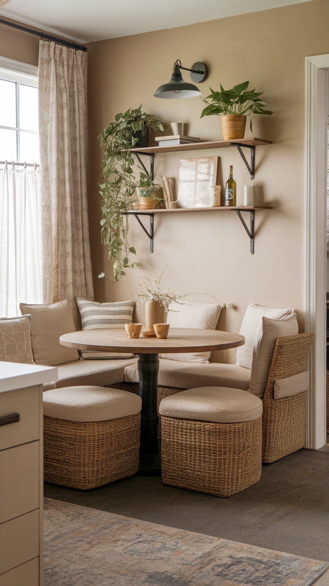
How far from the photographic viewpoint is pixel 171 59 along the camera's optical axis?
4586 millimetres

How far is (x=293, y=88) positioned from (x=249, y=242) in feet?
3.40

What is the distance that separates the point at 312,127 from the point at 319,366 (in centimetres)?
153

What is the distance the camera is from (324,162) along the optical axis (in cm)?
403

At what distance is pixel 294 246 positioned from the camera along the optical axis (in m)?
4.09

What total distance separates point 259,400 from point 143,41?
2.90 meters

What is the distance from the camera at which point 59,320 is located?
4355 millimetres

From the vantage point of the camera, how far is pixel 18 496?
185 centimetres

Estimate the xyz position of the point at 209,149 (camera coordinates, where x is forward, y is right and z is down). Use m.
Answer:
(4.46, 0.32, -1.02)

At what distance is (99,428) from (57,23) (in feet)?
9.69

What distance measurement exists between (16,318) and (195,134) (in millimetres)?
1815

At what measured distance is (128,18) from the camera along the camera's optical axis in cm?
438

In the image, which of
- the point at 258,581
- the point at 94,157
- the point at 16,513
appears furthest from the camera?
the point at 94,157

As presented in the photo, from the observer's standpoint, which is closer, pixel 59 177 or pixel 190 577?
pixel 190 577

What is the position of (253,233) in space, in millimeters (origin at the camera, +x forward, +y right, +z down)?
(4258, 607, -403)

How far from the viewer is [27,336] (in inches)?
158

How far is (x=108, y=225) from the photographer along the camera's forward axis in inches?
193

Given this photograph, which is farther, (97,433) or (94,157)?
(94,157)

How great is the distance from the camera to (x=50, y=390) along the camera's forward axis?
11.6 feet

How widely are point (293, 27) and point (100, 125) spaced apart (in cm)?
171

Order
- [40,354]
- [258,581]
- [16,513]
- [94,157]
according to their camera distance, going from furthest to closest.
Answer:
1. [94,157]
2. [40,354]
3. [258,581]
4. [16,513]

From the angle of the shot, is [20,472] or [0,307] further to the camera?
[0,307]

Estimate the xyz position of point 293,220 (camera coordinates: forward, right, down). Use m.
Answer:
(4.08, 0.84, -0.47)
